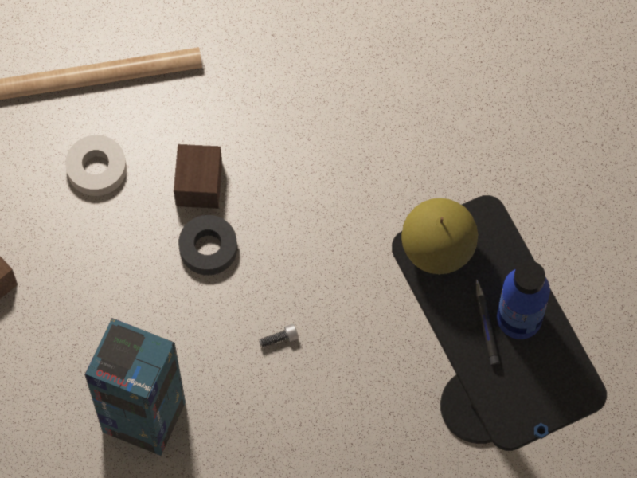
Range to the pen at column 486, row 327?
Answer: 2.2 m
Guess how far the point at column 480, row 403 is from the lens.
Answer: 2.2 m
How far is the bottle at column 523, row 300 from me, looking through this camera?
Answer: 2.1 m
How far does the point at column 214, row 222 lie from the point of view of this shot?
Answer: 2.5 m
